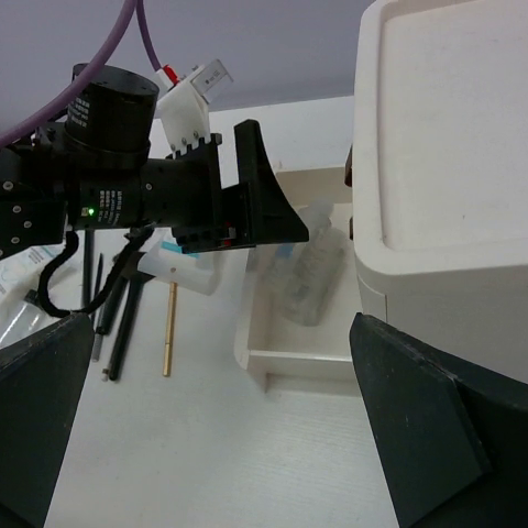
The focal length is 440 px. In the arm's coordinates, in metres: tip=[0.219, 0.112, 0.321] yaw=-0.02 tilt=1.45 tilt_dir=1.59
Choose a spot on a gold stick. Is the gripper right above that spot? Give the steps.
Gold stick: pixel (168, 328)
Spot straight below the gripper: (330, 465)
Error right in the image ~ -0.176 m
Error up in the image ~ 0.166 m
Image right, in the arm's axes = (cos(yaw), sin(yaw)) = (cos(-0.02), sin(-0.02)) = (1.000, -0.020)
Image up, in the arm's axes = (-sin(yaw), cos(yaw)) = (0.020, 1.000)
Move = error right * image right + error up * image up = -0.176 * (1.000, -0.020) + 0.166 * (0.020, 1.000) = (-0.173, 0.170) m
New position = tip + move = (0.219, 0.112) + (-0.173, 0.170) = (0.046, 0.282) m
Length of the move = sqrt((-0.173)**2 + 0.170**2) = 0.243 m
Lined up (within 0.02 m)? 0.243 >= 0.02, so no
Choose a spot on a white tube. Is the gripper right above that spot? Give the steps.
White tube: pixel (184, 267)
Spot straight below the gripper: (330, 465)
Error right in the image ~ -0.152 m
Error up in the image ~ 0.240 m
Image right, in the arm's axes = (cos(yaw), sin(yaw)) = (cos(-0.02), sin(-0.02)) = (1.000, -0.020)
Image up, in the arm's axes = (-sin(yaw), cos(yaw)) = (0.020, 1.000)
Move = error right * image right + error up * image up = -0.152 * (1.000, -0.020) + 0.240 * (0.020, 1.000) = (-0.147, 0.243) m
New position = tip + move = (0.219, 0.112) + (-0.147, 0.243) = (0.072, 0.355) m
Length of the move = sqrt((-0.147)**2 + 0.243**2) = 0.284 m
Lined up (within 0.02 m)? 0.284 >= 0.02, so no
